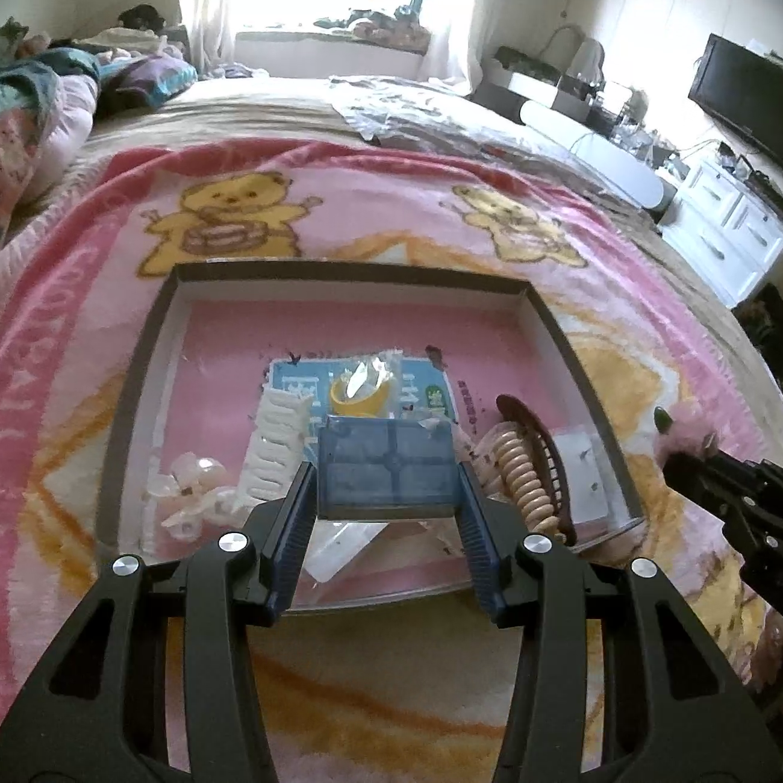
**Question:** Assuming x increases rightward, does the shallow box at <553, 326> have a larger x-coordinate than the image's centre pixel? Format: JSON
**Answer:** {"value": "yes"}

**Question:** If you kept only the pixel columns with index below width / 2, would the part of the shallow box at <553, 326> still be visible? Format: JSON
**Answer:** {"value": "no"}

